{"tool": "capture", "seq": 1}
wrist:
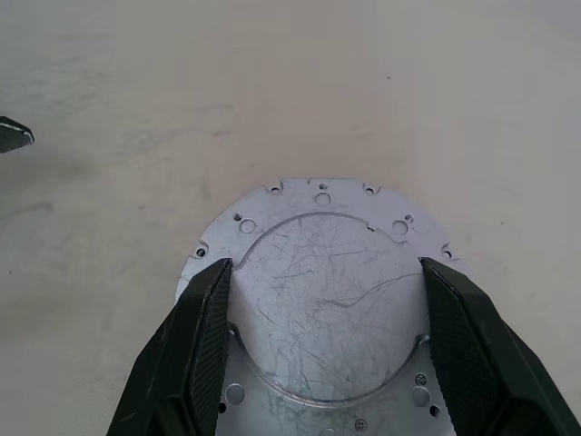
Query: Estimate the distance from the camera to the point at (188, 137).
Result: 19.4 cm or so.
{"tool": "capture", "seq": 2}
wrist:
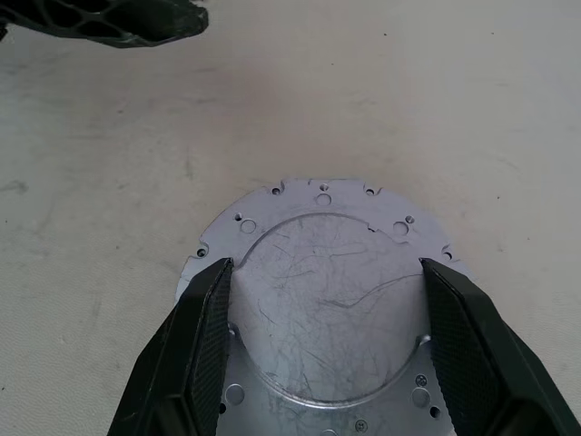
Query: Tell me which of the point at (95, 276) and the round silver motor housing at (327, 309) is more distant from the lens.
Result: The point at (95, 276) is deeper.
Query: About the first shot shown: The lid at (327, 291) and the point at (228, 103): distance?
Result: Somewhere around 15.0 cm.
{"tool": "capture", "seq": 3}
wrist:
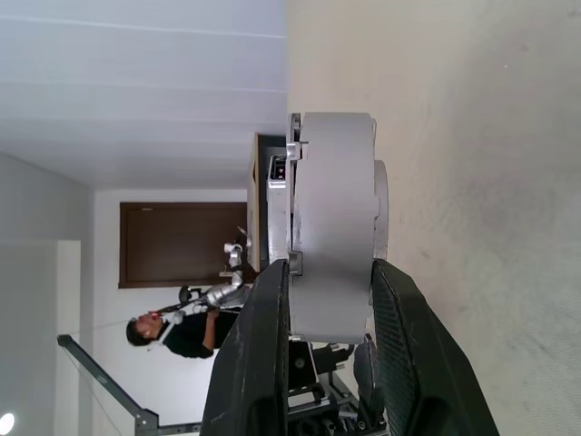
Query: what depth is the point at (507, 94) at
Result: Approximately 15.2 cm.
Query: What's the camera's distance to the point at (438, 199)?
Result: The point at (438, 199) sits about 20.7 cm away.
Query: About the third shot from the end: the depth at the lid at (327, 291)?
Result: The lid at (327, 291) sits about 9.8 cm away.
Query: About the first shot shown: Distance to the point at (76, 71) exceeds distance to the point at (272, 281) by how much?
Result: That's about 13.0 cm.
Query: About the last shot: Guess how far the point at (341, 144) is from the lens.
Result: The camera is 10.1 cm from the point at (341, 144).
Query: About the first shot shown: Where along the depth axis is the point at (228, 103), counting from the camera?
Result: Approximately 21.1 cm.
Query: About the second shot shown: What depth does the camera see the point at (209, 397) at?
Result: Maybe 7.2 cm.
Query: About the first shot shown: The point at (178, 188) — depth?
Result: Close to 17.3 cm.
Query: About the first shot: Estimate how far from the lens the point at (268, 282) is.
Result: About 10.0 cm.
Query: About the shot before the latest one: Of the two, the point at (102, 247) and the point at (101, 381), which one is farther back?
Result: The point at (102, 247) is farther.
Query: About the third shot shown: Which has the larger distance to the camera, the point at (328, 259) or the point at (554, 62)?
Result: the point at (554, 62)
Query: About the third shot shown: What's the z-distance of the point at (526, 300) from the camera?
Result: I'd say 14.7 cm.
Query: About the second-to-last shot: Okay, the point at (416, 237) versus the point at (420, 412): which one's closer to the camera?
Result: The point at (420, 412) is nearer.
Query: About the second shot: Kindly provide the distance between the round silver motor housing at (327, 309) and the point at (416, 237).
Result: Just about 3.7 cm.
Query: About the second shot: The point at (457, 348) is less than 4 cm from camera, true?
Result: No
